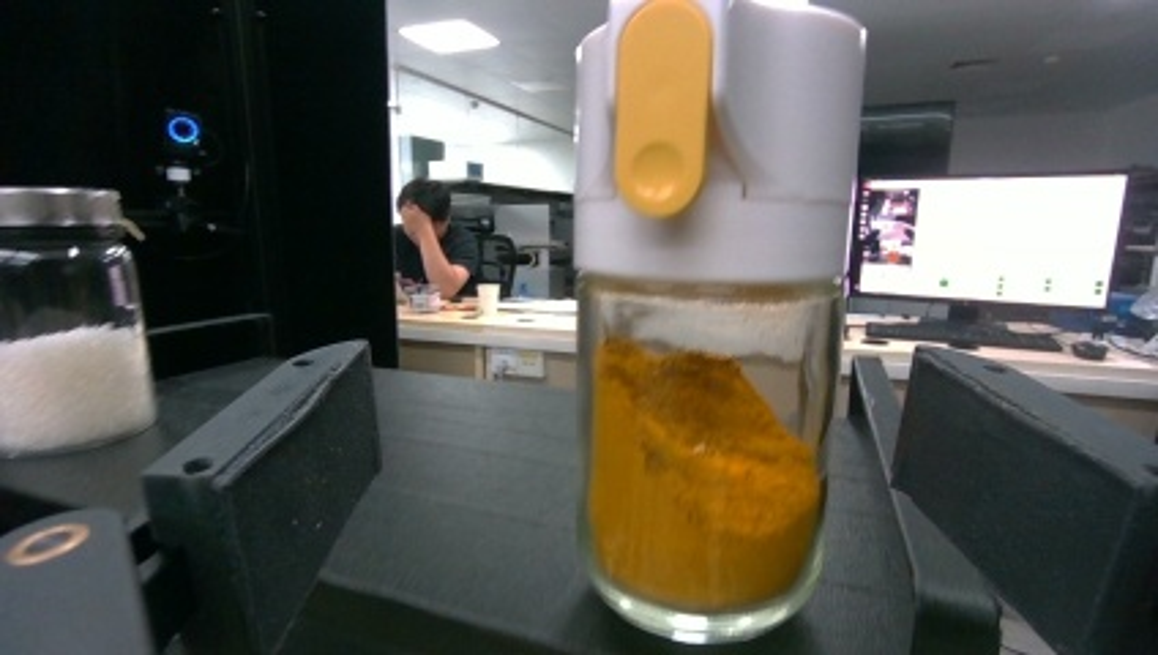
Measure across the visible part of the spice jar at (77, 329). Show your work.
Actual size: about 10.7 cm
Edge pixels: (77, 189), (77, 446)
Size in pixels = 446 - 189 = 257 px
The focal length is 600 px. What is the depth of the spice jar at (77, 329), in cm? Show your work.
Distance = focal length * actual size / size in pixels = 600 * 10.7 / 257 = 25.0 cm
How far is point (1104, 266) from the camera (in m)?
1.515
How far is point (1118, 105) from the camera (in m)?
3.797
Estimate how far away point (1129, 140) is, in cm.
384.6
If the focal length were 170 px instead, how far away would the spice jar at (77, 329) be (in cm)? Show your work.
Distance = focal length * actual size / size in pixels = 170 * 10.7 / 257 = 7.1 cm
